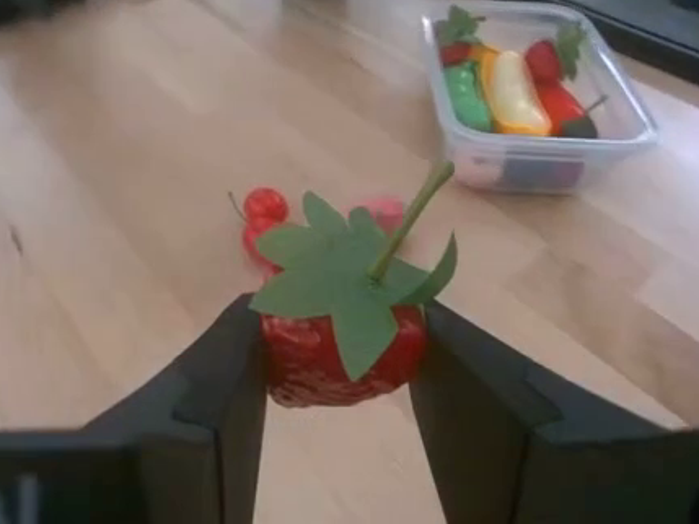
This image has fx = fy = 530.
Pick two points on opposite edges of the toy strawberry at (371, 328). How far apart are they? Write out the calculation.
Actual size: about 3.3 cm
Edge pixels: (348, 218), (385, 392)
Size in pixels = sqrt((385 - 348)^2 + (392 - 218)^2) = 178 px
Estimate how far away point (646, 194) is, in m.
0.336
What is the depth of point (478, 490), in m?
0.077
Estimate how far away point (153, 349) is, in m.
0.266
